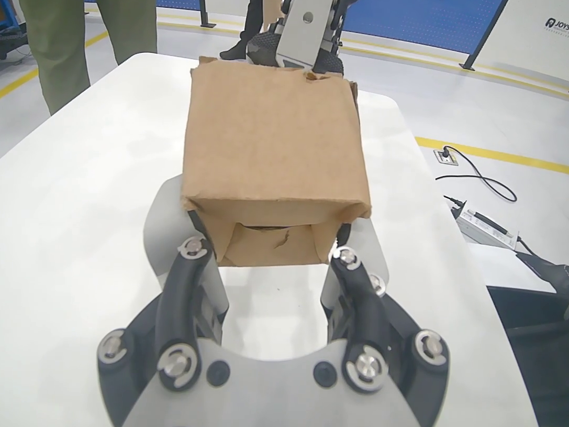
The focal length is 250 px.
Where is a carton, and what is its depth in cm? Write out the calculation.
Position in the image: (275, 146)
Edges: (183, 160), (366, 173)
Apparent size = √((366 − 183)² + (173 − 160)²) = 183 px
True size ≈ 7.3 cm
Depth = focal length × true size / apparent size = 250 × 7.3 / 183 = 10.0 cm
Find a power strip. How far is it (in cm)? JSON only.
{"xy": [483, 226], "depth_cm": 104.6}
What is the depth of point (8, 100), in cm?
143.2
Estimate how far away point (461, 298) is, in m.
0.253
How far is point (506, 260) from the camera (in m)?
0.585
